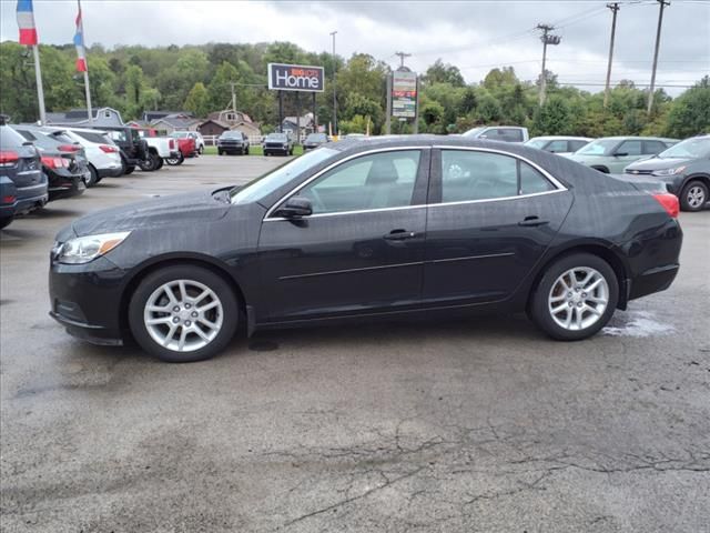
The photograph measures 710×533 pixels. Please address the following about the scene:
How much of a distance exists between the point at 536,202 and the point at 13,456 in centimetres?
375

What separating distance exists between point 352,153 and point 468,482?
248 centimetres

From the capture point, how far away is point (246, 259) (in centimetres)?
404

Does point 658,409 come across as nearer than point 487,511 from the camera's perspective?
No

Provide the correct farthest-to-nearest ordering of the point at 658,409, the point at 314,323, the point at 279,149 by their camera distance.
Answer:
the point at 279,149, the point at 314,323, the point at 658,409

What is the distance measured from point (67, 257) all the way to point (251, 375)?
1.57 meters

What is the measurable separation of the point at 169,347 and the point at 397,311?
1664 millimetres

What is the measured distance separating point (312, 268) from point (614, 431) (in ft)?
7.05

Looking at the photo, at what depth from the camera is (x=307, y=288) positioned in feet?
13.6

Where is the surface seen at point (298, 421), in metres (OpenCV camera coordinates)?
(-0.32, 0.89, 3.35)

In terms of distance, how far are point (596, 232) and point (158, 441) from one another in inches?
134

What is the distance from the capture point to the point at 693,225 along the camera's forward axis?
10648mm

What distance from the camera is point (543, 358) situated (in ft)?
14.0

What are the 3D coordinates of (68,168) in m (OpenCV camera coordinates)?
(-5.42, -1.86, 10.99)

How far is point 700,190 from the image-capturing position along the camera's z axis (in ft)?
41.2

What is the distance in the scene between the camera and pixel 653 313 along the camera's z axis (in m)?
5.34

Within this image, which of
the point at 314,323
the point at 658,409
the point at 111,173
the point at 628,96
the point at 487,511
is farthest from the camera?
the point at 628,96

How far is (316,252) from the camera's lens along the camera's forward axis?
13.5 feet

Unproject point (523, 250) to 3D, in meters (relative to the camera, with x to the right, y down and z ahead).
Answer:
(1.26, -0.12, 4.36)

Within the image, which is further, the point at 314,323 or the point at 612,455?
the point at 314,323

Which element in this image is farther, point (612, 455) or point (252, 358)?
point (252, 358)

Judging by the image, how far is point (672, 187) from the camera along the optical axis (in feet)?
40.4

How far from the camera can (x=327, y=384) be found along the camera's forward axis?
3.82 meters
